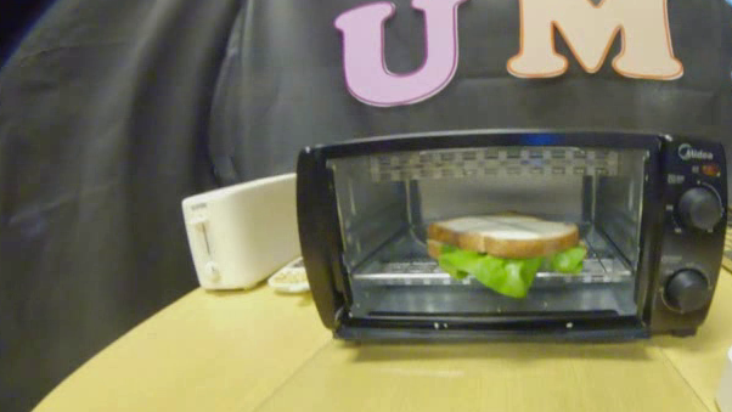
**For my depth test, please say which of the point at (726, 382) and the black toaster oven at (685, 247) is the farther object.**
The black toaster oven at (685, 247)

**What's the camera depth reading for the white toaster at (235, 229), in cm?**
Around 62 cm

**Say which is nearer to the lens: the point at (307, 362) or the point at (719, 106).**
The point at (307, 362)

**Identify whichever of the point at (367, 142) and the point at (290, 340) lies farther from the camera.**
The point at (290, 340)

